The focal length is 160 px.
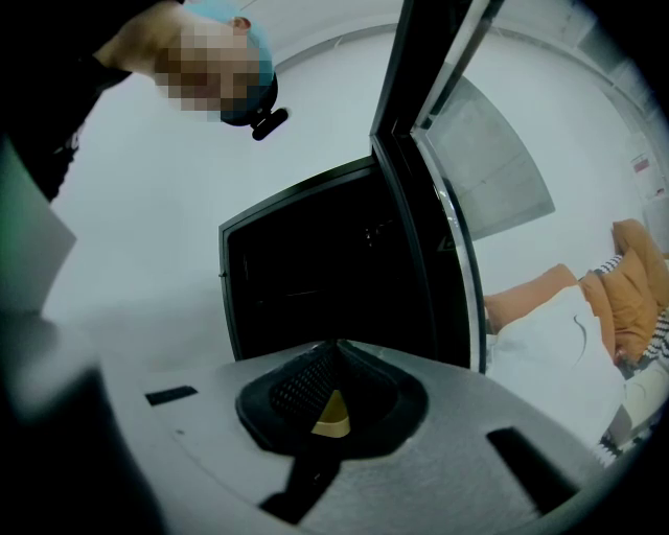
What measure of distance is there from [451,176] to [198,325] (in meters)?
0.789

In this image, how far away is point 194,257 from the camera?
0.510 metres

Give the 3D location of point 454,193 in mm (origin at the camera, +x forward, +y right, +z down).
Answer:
(115, 107, -65)

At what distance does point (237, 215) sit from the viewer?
0.285 meters

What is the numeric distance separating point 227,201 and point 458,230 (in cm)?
92.5

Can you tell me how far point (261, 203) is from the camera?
26.8 cm

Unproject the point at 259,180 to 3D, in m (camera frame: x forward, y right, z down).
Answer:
(0.683, -0.374, -0.423)

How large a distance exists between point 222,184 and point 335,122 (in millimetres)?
634

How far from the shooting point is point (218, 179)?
0.646 meters

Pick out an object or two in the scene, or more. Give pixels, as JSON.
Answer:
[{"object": "door", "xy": [429, 210]}]

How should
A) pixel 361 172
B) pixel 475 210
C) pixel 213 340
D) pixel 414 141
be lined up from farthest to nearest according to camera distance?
1. pixel 213 340
2. pixel 361 172
3. pixel 414 141
4. pixel 475 210

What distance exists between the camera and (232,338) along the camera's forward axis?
26.7cm

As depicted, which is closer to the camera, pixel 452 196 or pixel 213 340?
pixel 452 196

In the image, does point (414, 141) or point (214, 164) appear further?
point (214, 164)

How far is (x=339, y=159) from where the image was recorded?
1.825 feet

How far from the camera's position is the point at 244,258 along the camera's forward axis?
313 millimetres

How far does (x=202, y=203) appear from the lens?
0.557m

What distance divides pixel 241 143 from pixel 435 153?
114.7cm
